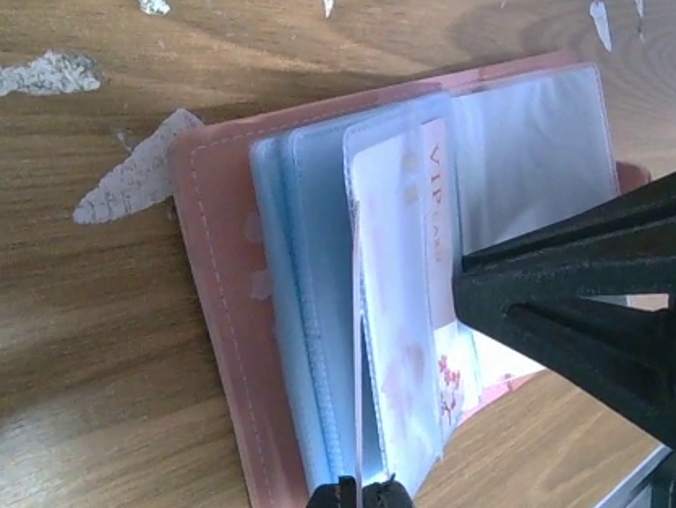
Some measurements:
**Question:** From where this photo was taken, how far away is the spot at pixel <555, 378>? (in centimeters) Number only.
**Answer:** 24.5

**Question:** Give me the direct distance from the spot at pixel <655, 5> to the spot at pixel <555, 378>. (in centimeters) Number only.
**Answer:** 16.3

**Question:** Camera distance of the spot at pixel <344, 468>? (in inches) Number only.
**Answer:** 5.6

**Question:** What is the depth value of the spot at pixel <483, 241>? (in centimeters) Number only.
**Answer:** 18.8

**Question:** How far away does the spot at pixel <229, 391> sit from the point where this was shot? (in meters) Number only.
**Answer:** 0.140

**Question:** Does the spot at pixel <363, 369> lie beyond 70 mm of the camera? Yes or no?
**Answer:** yes

